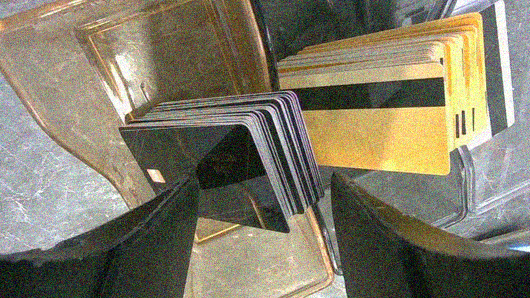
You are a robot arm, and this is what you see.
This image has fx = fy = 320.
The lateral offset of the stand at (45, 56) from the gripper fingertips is 106 millimeters left.
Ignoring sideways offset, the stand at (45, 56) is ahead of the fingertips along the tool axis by 49 millimeters.
